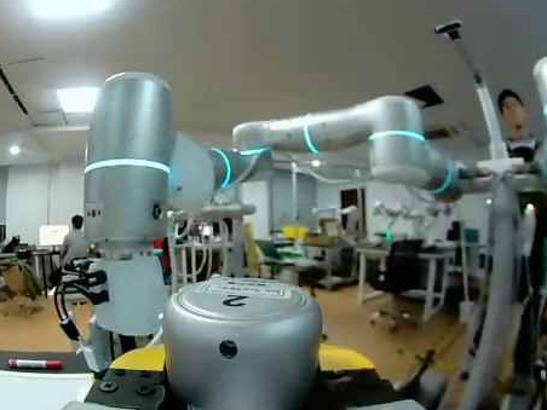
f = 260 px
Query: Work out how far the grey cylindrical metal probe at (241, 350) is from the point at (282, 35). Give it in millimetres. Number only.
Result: 2350
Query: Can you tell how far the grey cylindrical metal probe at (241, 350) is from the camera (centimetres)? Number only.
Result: 5.7
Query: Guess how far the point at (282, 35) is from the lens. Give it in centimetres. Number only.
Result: 186.0
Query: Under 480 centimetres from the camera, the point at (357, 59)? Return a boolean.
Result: True
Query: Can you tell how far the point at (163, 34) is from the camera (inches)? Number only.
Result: 65.2
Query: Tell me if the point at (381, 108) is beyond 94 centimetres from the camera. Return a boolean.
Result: False
